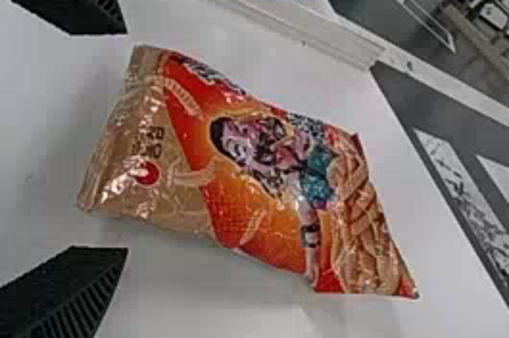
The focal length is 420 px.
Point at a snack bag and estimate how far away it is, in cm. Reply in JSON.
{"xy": [225, 168], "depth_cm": 24.1}
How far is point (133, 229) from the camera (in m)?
0.245
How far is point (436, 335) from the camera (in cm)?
32.8
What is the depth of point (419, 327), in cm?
32.3
